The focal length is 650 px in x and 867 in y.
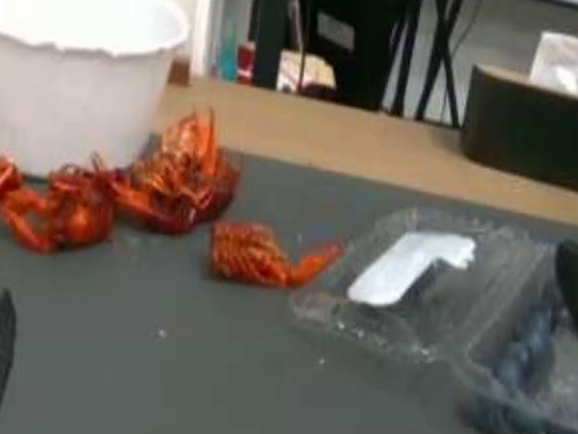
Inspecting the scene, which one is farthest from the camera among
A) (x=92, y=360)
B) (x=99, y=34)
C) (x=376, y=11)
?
(x=376, y=11)

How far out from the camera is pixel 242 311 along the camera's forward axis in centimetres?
40.1

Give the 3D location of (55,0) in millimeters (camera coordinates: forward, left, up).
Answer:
(606, 223, 154)

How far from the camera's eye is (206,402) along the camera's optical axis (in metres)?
0.326

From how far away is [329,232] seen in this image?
0.527m

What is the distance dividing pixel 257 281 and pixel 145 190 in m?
0.107

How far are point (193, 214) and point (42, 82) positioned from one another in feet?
0.412

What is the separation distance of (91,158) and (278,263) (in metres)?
0.157

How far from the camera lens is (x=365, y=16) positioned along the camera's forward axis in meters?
2.671

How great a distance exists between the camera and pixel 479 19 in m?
2.732

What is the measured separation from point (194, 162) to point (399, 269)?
183 millimetres

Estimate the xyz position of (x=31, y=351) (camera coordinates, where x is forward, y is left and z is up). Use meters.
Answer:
(0.324, 0.132, -0.052)

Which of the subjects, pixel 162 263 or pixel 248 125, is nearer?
pixel 162 263

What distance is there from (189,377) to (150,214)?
0.449 feet

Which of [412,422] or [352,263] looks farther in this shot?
[352,263]

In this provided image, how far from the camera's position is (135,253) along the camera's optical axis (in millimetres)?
428

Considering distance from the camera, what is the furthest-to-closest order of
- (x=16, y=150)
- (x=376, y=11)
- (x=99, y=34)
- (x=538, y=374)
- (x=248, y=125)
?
(x=376, y=11) > (x=248, y=125) > (x=99, y=34) > (x=16, y=150) > (x=538, y=374)

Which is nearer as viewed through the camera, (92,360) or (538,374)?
(92,360)

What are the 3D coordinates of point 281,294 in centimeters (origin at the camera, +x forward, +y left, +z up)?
(43.0, 0.6, -3.8)

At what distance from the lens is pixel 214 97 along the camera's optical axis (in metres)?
0.773

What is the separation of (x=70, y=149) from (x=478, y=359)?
29.8 cm

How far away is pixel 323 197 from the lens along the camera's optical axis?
583 millimetres

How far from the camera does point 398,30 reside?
2582mm
